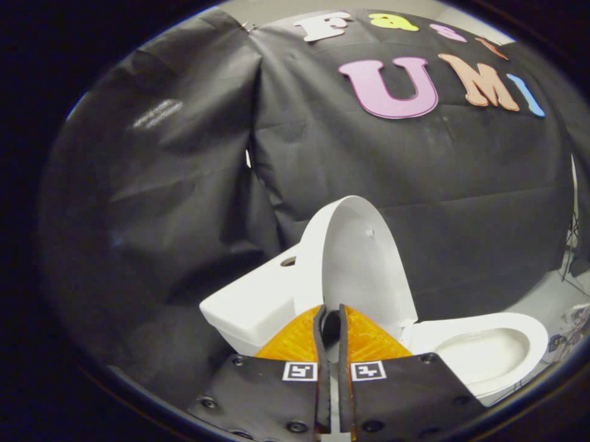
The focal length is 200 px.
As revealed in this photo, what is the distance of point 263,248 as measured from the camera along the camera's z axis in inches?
20.27

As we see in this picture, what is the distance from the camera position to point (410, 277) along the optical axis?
22.79 inches

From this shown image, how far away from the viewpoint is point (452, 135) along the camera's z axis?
16.75 inches

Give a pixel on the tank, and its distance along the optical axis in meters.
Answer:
(250, 306), 0.189 meters

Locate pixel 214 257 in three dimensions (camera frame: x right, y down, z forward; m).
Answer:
(-0.157, 0.077, 0.361)

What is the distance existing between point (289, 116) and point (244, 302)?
2.133 feet

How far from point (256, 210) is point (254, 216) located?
23 mm

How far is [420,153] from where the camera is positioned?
0.484 m

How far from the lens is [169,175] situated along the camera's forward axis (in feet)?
1.109

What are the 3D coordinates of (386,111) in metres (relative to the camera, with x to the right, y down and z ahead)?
(0.258, -0.399, 0.490)

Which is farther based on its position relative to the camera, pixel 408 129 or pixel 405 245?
pixel 405 245

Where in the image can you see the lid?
(363, 263)

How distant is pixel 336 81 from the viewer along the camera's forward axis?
523mm

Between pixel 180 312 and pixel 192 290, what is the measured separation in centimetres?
5.4

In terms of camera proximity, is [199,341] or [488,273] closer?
[199,341]

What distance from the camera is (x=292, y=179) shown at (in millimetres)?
641

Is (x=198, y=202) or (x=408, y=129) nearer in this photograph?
(x=198, y=202)

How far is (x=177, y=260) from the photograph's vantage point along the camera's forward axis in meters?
0.301

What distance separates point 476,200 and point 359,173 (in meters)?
0.400
